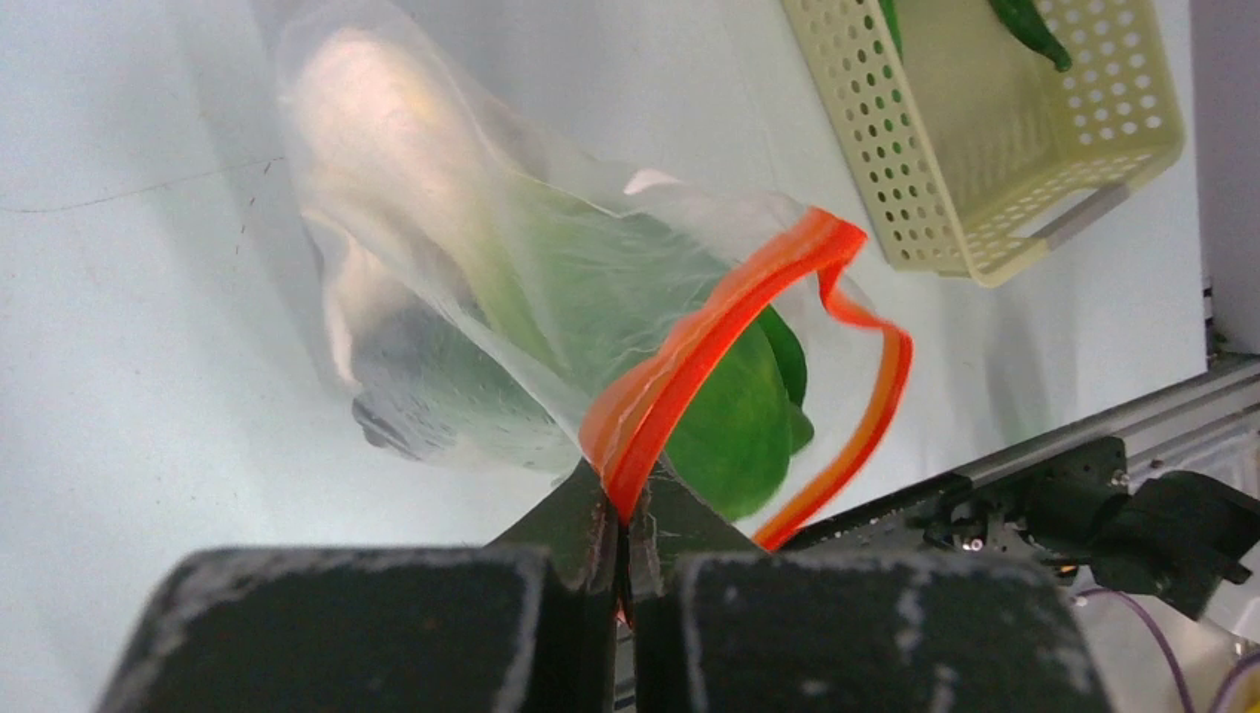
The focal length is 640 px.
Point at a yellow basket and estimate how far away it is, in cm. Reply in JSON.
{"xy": [999, 147], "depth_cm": 49.3}
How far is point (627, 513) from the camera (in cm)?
9.6
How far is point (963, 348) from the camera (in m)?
0.505
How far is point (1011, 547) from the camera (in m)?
0.530
